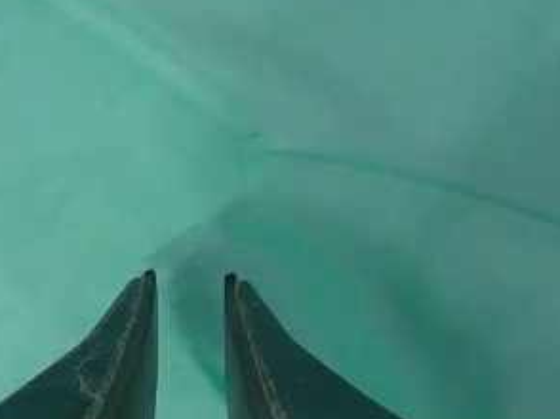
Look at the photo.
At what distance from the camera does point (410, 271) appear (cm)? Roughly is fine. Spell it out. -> nineteen centimetres
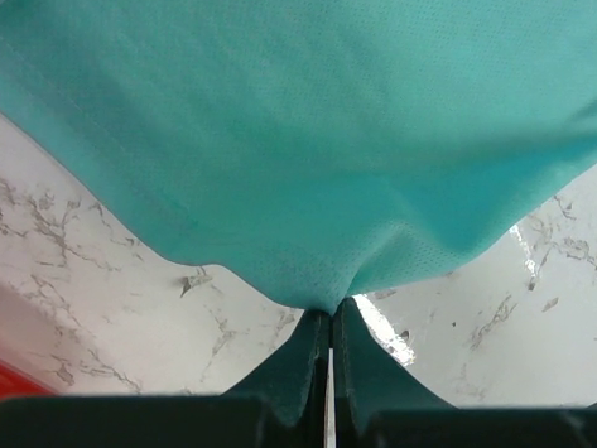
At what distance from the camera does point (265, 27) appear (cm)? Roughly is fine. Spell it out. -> fifteen centimetres
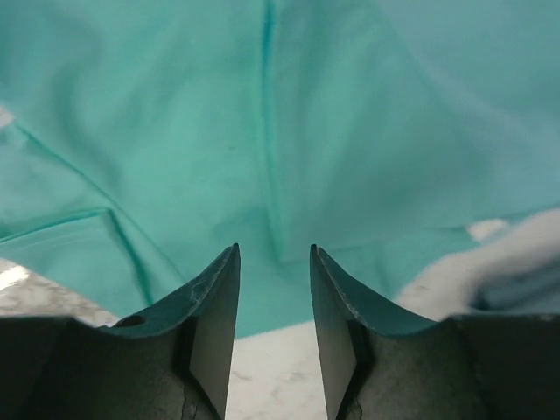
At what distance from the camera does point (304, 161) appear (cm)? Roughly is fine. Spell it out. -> twenty-two centimetres
